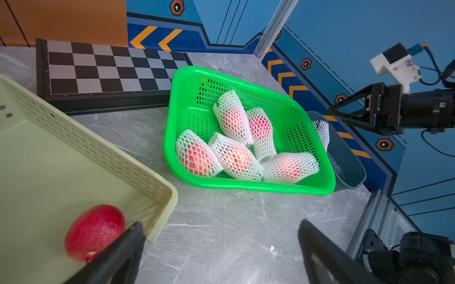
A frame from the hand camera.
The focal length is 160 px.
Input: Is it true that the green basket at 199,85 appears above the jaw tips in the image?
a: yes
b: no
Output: a
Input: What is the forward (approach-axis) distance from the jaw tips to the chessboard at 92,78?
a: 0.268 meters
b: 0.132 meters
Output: a
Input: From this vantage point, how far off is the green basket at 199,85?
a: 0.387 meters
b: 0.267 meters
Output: a
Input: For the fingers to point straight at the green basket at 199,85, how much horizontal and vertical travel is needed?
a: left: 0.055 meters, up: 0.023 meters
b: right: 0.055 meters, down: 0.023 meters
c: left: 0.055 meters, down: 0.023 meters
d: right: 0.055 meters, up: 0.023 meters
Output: a
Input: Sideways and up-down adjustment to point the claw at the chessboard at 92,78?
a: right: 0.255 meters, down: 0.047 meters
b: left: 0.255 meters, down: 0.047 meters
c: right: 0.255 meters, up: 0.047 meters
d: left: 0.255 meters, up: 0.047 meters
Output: d
